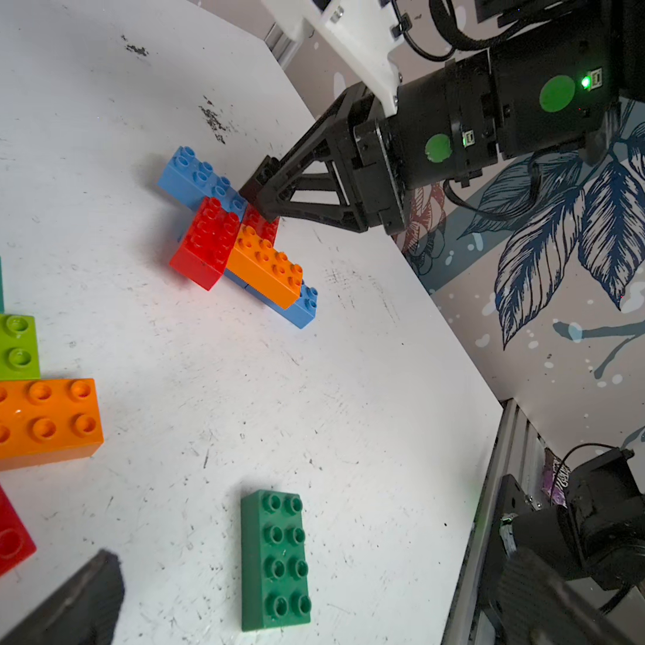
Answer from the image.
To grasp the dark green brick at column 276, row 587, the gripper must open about 34mm.
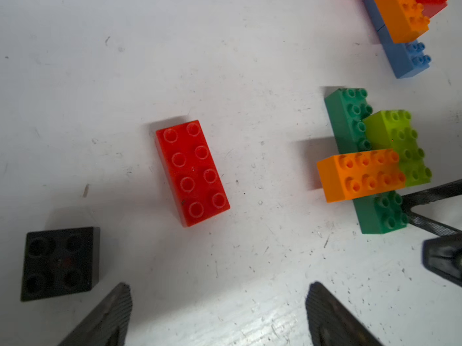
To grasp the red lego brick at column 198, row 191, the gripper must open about 32mm.
